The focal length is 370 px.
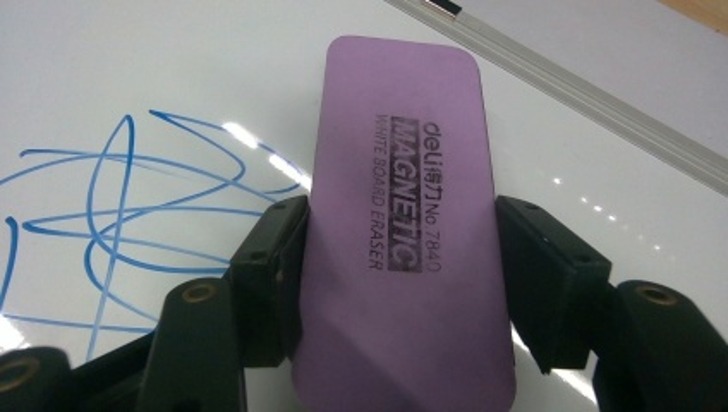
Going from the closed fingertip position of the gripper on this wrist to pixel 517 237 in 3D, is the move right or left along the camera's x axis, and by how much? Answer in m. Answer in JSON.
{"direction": "right", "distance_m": 0.024}

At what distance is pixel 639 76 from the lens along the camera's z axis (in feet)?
0.602

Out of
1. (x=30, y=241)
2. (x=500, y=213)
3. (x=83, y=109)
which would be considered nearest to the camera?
(x=500, y=213)

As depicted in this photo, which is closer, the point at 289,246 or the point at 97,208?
the point at 289,246

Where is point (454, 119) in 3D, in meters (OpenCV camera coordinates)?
(0.023, -0.022, 0.094)

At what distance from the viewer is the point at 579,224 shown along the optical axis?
13.3cm

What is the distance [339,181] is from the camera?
3.44 inches

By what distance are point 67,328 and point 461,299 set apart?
0.346 ft

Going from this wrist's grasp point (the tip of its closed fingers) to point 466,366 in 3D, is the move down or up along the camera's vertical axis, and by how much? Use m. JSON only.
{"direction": "down", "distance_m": 0.027}

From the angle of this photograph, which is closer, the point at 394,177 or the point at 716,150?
the point at 394,177

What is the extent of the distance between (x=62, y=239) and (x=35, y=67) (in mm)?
72

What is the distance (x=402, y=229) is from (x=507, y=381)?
0.038m

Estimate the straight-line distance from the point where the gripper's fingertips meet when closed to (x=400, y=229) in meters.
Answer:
0.028

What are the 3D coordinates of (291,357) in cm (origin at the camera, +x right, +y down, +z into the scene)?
(-1.5, 3.1, 7.6)

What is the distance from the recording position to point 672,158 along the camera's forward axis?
0.494 feet

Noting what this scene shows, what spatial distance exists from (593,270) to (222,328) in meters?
0.062

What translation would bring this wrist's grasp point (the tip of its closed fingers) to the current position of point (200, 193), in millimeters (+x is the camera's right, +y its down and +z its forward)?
(-62, -11, 10)

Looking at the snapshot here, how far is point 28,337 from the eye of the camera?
0.100 metres

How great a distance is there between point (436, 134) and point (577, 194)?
7.8cm

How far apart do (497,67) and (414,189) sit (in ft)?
0.337

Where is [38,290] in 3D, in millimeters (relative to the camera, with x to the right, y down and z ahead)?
(-92, 24, 105)

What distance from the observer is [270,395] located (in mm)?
89

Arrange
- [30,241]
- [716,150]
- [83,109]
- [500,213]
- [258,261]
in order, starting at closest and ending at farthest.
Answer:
[258,261], [500,213], [30,241], [83,109], [716,150]

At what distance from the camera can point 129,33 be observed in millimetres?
148

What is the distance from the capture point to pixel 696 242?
13.5 centimetres

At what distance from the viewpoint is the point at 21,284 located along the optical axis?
105 millimetres

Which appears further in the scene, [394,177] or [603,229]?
[603,229]
